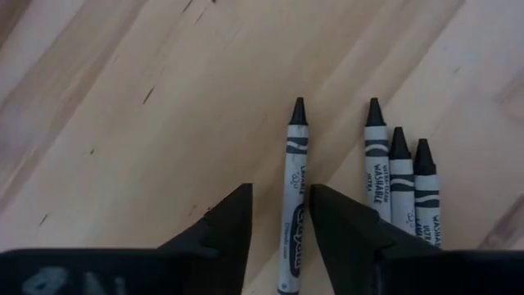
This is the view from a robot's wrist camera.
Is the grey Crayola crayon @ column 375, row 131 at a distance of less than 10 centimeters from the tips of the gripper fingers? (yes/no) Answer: Yes
